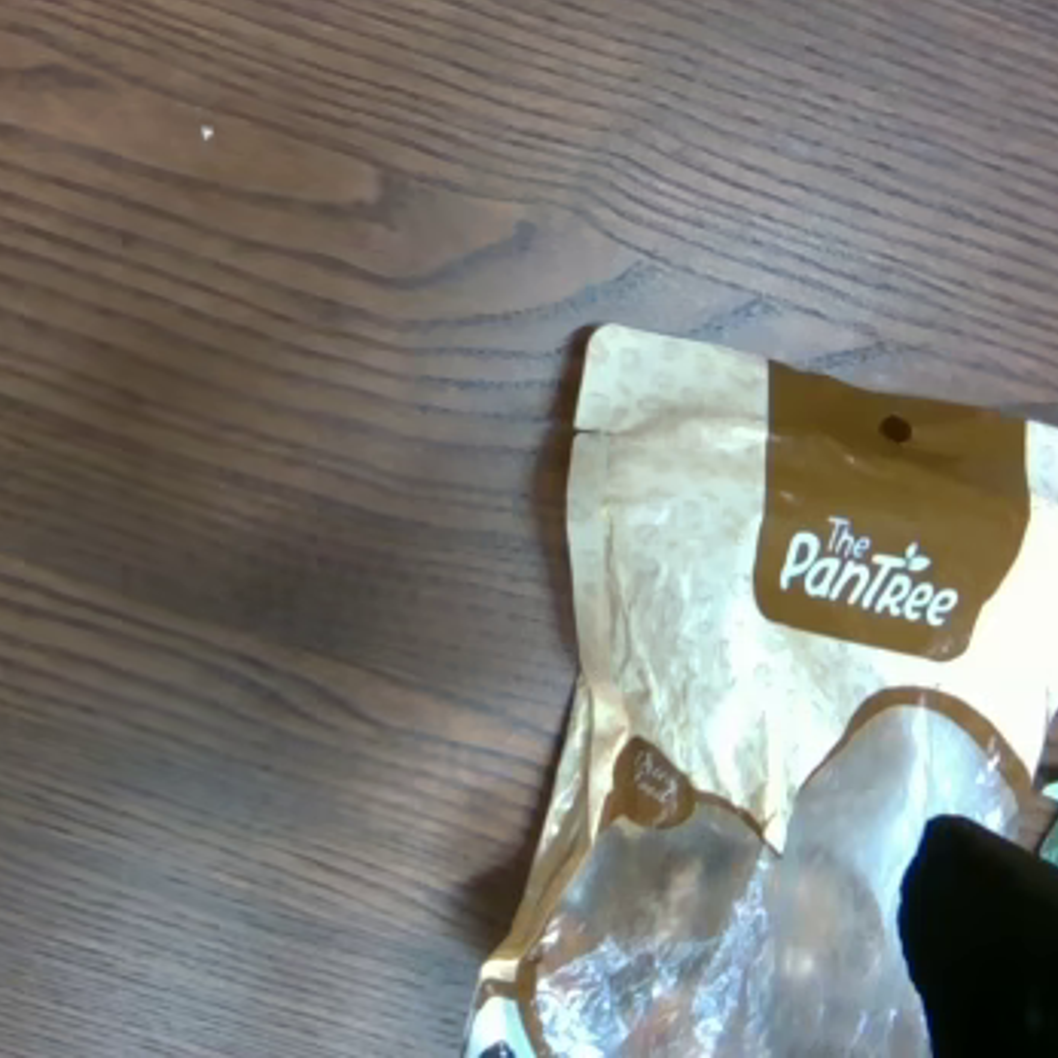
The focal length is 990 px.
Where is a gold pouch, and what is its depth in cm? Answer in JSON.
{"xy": [858, 553], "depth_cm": 22.7}
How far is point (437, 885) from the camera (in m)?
0.272
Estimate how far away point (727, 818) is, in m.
0.227
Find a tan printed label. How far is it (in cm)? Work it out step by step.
Location: (897, 495)
Endpoints: (856, 642), (908, 398)
Span in the image = √((908 − 856)² + (642 − 398)²) = 249 px
True span ≈ 6.2 cm
Distance from the camera = focal length × true span / span in the image = 990 × 6.2 / 249 = 24.7 cm
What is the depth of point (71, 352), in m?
0.250
